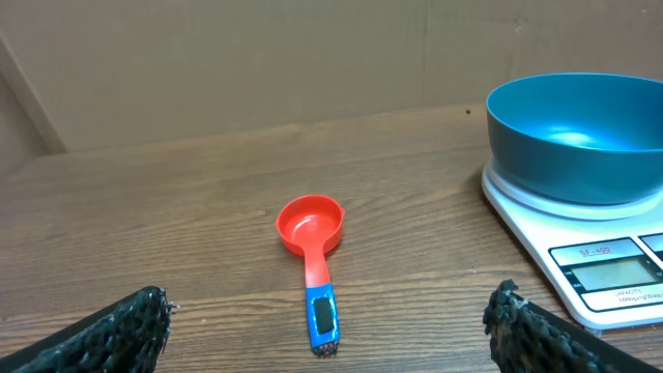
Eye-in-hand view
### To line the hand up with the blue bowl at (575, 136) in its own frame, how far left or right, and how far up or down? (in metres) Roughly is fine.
right by 0.26, down by 0.04

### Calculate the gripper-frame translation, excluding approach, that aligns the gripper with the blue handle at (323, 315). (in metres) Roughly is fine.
left by 0.01, down by 0.12

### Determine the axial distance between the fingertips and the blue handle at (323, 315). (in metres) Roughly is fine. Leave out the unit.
0.11

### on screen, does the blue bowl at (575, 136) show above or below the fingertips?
above

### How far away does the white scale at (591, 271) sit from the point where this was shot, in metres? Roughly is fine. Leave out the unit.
0.25

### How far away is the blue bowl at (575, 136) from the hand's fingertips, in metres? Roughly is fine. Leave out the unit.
0.38

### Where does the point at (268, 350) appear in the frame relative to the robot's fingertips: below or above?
below

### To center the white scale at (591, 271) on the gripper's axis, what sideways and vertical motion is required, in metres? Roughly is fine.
right by 0.19, down by 0.09

